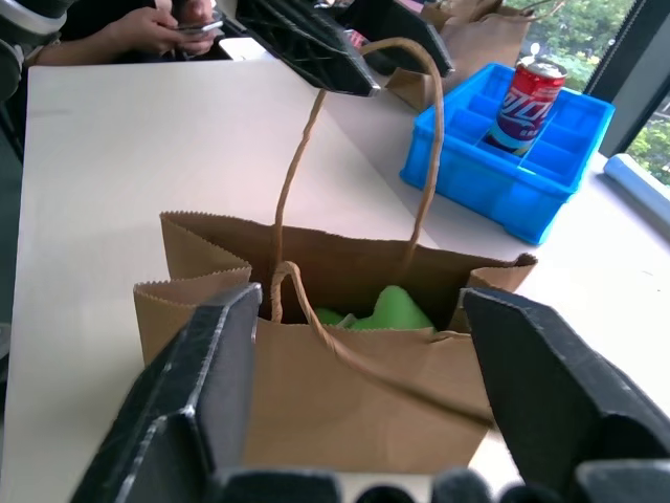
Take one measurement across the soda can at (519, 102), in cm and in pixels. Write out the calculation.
True size ≈ 5.9 cm
Endpoints: (505, 96), (546, 114)
Size in the image = √((546 - 505)² + (114 - 96)²) = 45 px
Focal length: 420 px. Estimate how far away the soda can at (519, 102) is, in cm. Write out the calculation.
Depth = focal length × true size / size in the image = 420 × 5.9 / 45 = 55.1 cm
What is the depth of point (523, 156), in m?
0.575
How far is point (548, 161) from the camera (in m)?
0.583
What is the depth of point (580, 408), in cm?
6.3
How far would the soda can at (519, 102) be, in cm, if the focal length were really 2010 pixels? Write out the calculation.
Depth = focal length × true size / size in the image = 2010 × 5.9 / 45 = 263.5 cm
